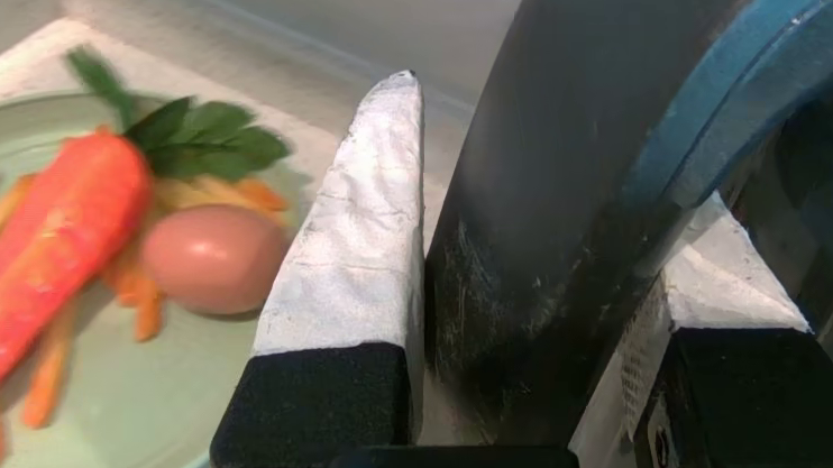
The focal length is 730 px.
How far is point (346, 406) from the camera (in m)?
0.075
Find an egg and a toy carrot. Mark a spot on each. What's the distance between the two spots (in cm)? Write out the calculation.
Egg: at (217, 258), depth ≈ 29.1 cm
Toy carrot: at (5, 285), depth ≈ 26.3 cm
Gap in the image plane ≈ 7.0 cm
Depth gap = 29.1 - 26.3 = 2.8 cm
Total distance = √(gap in the image plane² + depth gap²) = √(7.0² + 2.8²) = 7.5 cm
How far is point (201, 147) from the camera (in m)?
0.334
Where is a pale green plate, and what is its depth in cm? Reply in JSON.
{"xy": [173, 420], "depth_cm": 27.4}
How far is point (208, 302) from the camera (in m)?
0.295
